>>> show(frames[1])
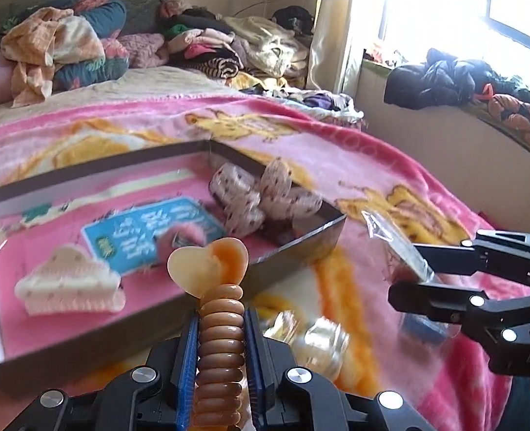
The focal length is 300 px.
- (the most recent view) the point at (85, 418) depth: 5.2 centimeters
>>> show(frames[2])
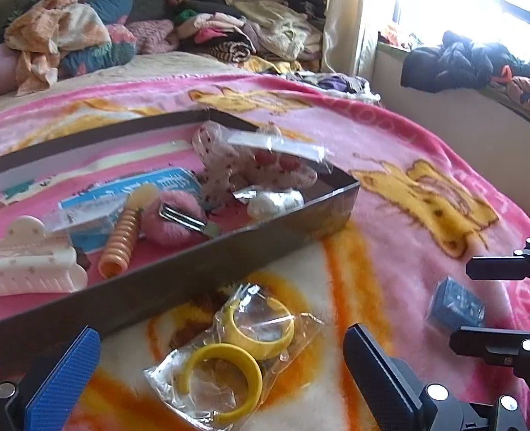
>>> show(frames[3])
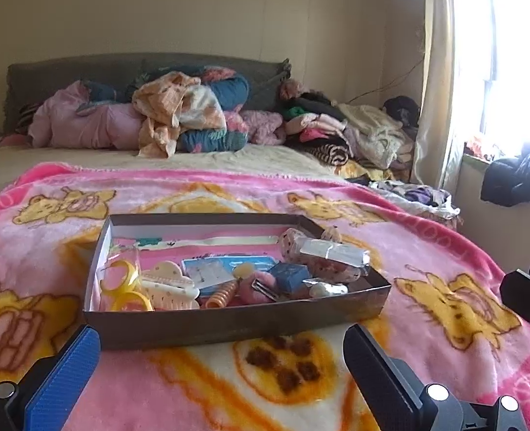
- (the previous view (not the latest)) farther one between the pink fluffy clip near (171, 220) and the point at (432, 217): the point at (432, 217)
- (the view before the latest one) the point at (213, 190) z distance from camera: 20.8 centimeters
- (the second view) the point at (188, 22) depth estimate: 138.9 centimeters
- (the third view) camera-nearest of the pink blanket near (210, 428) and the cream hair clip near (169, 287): the pink blanket
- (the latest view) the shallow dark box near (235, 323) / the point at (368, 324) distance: 15.2 centimeters
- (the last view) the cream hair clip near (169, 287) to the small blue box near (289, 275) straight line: 11.6 centimeters
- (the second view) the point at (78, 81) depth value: 76.9 centimeters
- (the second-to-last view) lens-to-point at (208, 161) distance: 23.1 centimeters
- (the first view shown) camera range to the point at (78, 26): 82.1 centimeters
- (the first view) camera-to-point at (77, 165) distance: 28.5 centimeters
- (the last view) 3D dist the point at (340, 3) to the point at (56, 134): 248.3 centimeters
